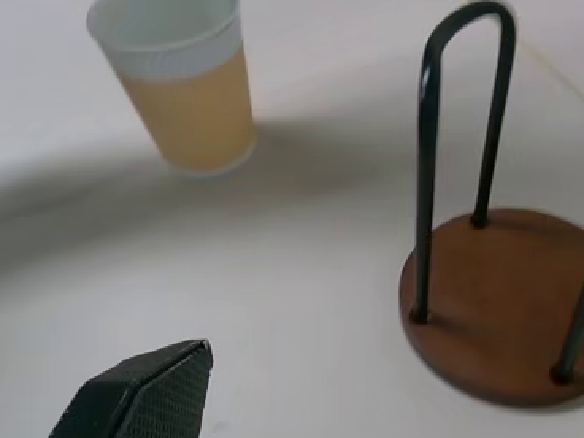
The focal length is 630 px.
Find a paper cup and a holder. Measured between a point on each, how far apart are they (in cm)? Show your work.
Paper cup: at (165, 30), depth ≈ 33.6 cm
Holder: at (527, 324), depth ≈ 27.1 cm
Difference across the image ≈ 23.6 cm
Depth difference = 33.6 - 27.1 = 6.5 cm
Total distance = √(difference across the image² + depth difference²) = √(23.6² + 6.5²) = 24.5 cm
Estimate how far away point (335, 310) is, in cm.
29.1
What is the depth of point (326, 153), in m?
0.358
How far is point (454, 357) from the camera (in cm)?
26.2
